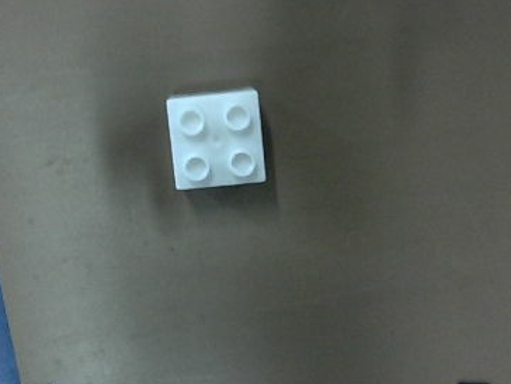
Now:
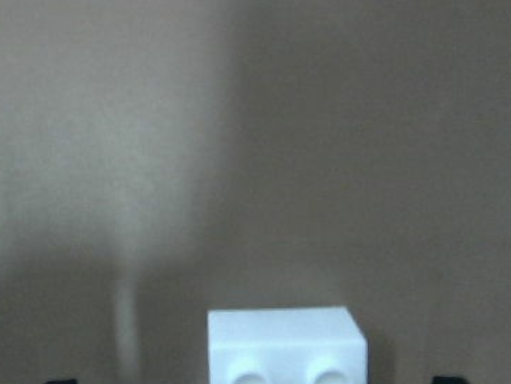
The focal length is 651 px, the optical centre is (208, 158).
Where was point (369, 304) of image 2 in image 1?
[267, 84]
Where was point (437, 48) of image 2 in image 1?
out of view
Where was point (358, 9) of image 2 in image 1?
out of view
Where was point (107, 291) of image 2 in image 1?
[106, 87]
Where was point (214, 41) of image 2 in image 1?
out of view
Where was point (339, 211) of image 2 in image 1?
[242, 27]
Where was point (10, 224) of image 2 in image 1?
[44, 49]
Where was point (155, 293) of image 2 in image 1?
[135, 86]
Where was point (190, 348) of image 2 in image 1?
[159, 120]
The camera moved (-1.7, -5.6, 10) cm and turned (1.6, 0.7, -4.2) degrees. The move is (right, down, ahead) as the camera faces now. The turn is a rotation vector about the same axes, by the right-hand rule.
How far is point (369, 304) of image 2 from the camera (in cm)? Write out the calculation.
Match in image 1: (267, 84)
Lens distortion: small
With the camera's turn undone = (267, 84) rotated by (-1.6, -0.7, 4.2) degrees = (263, 107)
Shift in y = 107 − 304 = -197 px
Pixels from centre = 107 − 158 = -51 px
Depth = (focal length × move down − pixels from centre × move ahead) / shift = (651 × (-5.6) − (-51) × 10) / (-197) = (-3645.6 − (-510)) / (-197) = -3135.6 / (-197) = 15.9 cm
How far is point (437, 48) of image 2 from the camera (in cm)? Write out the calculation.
Match in image 1: out of view, so can't triangulate
Depth by eye ≈ 14.9 cm
